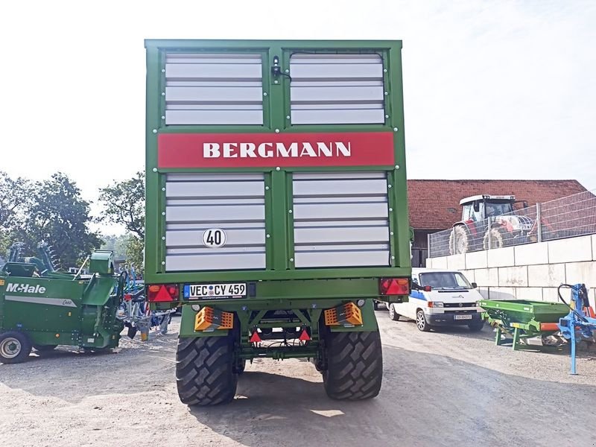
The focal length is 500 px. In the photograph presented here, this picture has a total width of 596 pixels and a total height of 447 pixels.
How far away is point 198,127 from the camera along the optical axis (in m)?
4.89

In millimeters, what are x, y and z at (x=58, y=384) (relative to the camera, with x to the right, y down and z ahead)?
(-3491, 2340, 7230)

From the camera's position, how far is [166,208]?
4812mm

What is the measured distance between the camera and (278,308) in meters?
5.04

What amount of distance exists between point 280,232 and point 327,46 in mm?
1966

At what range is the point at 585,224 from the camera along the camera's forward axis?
399 inches

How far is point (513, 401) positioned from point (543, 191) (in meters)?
29.8

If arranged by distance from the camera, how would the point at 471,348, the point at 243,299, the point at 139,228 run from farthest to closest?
1. the point at 139,228
2. the point at 471,348
3. the point at 243,299

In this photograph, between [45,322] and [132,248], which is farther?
[132,248]

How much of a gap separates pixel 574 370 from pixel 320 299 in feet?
16.5

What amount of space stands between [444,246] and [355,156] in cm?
1533

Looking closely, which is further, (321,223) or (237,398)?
(237,398)

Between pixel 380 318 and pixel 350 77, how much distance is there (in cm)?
1158

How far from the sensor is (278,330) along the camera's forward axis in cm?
634

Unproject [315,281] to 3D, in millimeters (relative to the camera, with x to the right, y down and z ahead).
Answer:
(170, 561, 4816)

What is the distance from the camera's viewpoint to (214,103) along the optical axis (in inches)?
196

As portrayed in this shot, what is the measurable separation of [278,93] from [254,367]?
4.72 m

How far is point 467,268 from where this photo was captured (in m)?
16.2

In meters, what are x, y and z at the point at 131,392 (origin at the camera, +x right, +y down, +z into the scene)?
(-2.23, 2.26, 6.64)

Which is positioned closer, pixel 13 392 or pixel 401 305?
pixel 13 392

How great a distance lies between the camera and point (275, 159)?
491 cm

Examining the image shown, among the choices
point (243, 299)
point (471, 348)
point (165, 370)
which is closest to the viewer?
point (243, 299)

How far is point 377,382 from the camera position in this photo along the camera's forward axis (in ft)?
18.5
